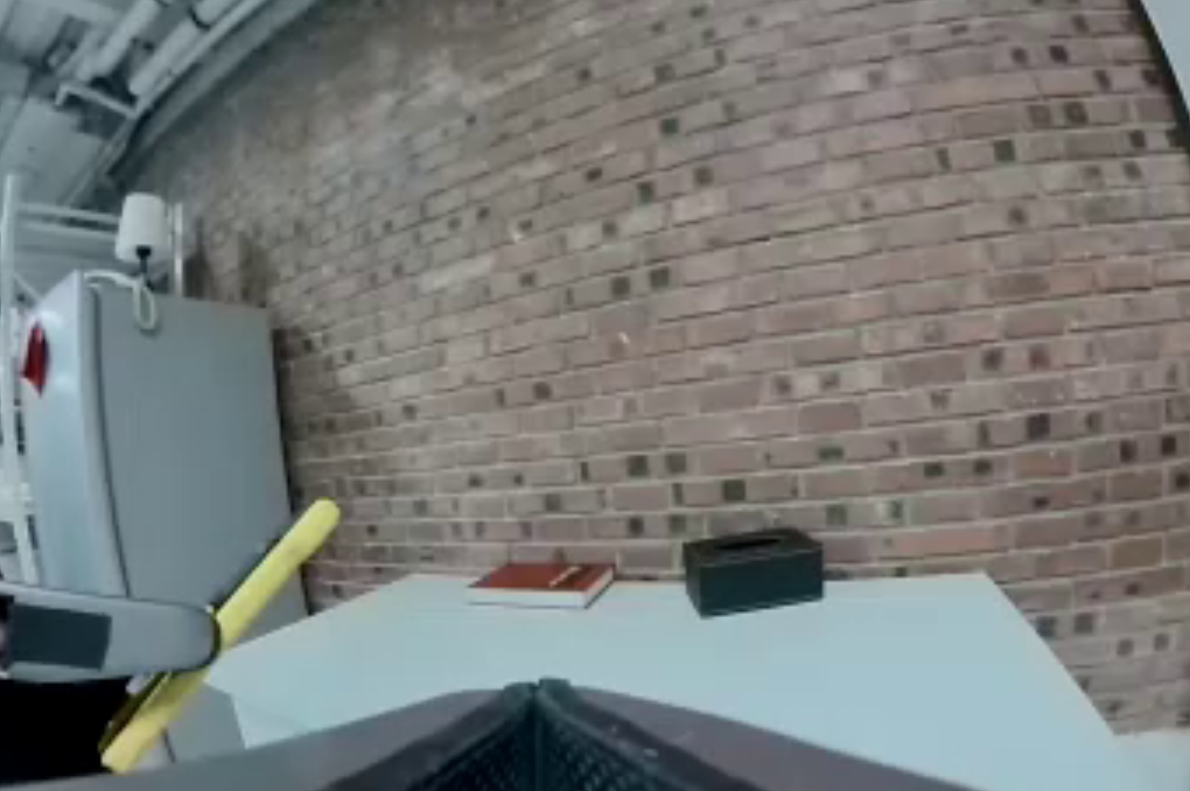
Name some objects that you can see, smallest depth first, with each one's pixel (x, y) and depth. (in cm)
1. yellow bar: [124, 743]; 16.4 cm
2. black box: [768, 568]; 75.5 cm
3. red book: [540, 586]; 93.6 cm

